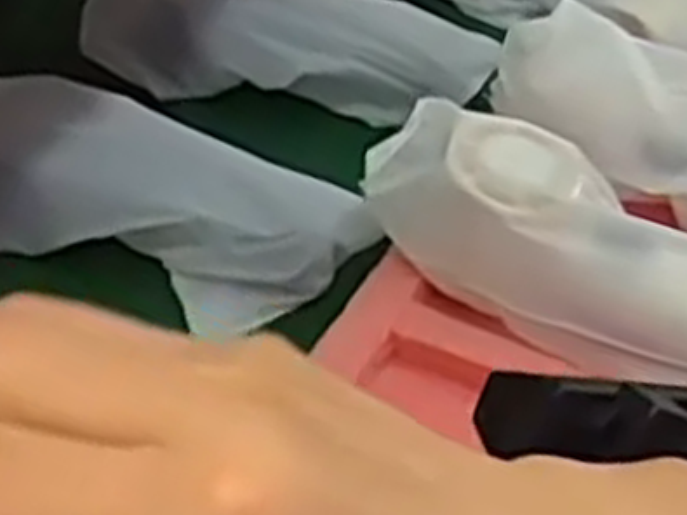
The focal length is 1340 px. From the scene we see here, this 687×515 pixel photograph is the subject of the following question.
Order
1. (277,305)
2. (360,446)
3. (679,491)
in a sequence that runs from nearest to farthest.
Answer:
(360,446)
(679,491)
(277,305)

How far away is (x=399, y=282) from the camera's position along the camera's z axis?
1.739ft

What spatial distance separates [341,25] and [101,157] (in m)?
0.133

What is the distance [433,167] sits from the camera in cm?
51.1

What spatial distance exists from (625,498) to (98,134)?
0.322 meters

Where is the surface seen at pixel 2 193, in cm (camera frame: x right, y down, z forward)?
(-13.4, -2.6, 56.3)

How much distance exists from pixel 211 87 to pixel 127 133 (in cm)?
9.8

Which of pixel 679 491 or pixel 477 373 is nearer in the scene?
pixel 679 491

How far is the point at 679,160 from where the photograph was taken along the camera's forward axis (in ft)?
1.755

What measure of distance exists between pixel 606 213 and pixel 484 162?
0.050 meters

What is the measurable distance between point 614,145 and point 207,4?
19.7cm

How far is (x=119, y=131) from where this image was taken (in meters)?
0.561

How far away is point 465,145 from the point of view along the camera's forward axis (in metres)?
0.508

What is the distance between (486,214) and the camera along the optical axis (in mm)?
496

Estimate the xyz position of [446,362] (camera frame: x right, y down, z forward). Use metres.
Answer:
(0.039, 0.040, 0.508)

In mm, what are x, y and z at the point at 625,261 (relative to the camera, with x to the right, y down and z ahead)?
(104, 2, 492)

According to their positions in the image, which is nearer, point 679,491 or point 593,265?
point 679,491

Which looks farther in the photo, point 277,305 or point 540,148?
point 277,305

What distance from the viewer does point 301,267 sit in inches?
21.62

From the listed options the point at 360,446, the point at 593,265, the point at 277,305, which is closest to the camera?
the point at 360,446

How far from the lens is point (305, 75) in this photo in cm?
63.2

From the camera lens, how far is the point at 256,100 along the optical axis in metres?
0.658

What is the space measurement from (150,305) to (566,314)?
18.5 centimetres
